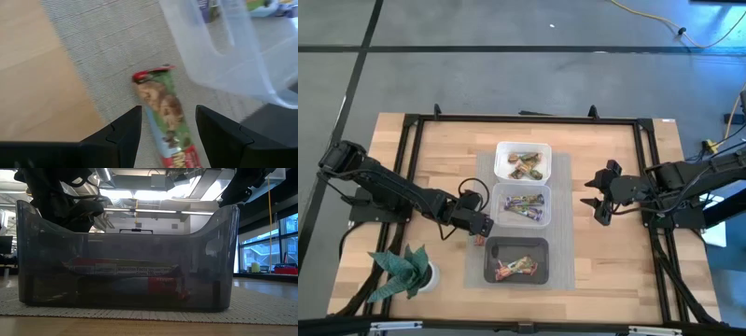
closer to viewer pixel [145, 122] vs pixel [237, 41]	Pixel [145, 122]
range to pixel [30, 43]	110 mm
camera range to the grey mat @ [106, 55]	127 mm
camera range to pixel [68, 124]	119 mm
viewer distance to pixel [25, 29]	109 mm
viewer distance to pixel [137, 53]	135 mm
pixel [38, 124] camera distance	112 mm
